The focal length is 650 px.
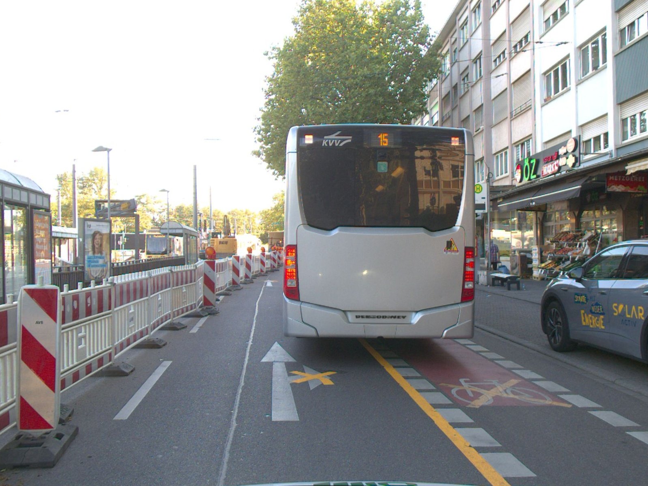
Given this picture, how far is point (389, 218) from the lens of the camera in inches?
323

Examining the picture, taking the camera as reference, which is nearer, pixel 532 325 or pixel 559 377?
pixel 559 377

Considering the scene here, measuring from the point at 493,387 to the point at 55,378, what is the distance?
472 cm

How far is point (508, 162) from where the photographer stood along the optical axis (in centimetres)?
3271

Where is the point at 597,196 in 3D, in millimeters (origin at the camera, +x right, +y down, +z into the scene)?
(9502, -1529, 22603)

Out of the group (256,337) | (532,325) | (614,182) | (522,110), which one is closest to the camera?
(256,337)

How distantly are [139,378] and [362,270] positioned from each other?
9.57 feet

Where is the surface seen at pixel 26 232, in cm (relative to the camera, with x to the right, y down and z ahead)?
(-595, -20, 1313)

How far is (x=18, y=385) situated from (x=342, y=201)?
4346mm

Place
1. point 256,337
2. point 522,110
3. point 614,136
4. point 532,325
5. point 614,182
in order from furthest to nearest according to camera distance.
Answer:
point 522,110 → point 614,136 → point 614,182 → point 532,325 → point 256,337

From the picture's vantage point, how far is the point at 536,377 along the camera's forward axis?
25.7 ft

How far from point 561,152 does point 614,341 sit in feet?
46.2

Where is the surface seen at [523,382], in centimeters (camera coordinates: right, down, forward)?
(230, 153, 754)

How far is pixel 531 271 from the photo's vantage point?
89.0 ft

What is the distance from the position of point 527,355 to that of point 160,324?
5.97m

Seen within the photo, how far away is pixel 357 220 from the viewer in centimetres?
817

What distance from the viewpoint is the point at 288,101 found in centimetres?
4457

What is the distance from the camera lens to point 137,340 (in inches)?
361

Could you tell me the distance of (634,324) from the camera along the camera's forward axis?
7.69 m

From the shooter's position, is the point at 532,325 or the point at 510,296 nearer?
the point at 532,325

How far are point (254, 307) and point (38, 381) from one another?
11619mm

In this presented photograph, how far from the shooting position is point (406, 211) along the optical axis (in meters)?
8.23

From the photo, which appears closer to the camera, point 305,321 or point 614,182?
point 305,321
